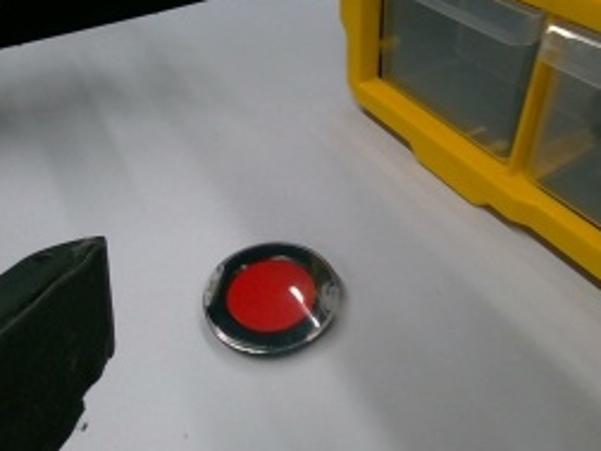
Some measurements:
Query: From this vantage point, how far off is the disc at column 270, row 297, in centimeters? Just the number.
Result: 23.7
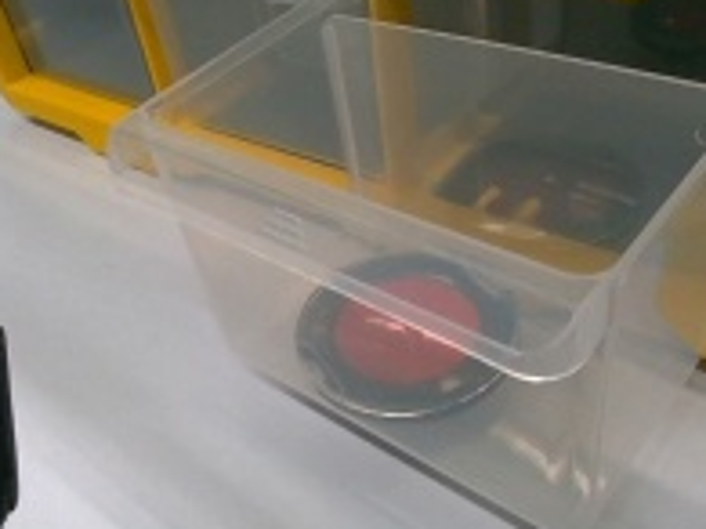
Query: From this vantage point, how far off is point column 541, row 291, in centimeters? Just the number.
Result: 12.1
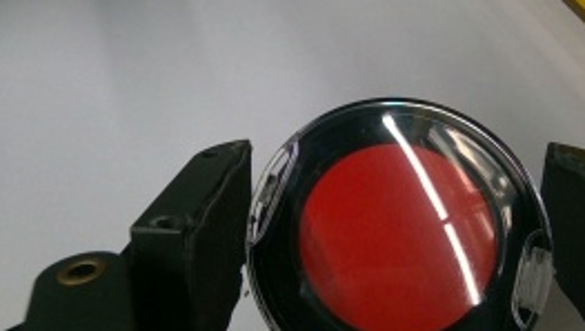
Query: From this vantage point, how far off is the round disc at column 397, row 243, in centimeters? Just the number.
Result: 8.4
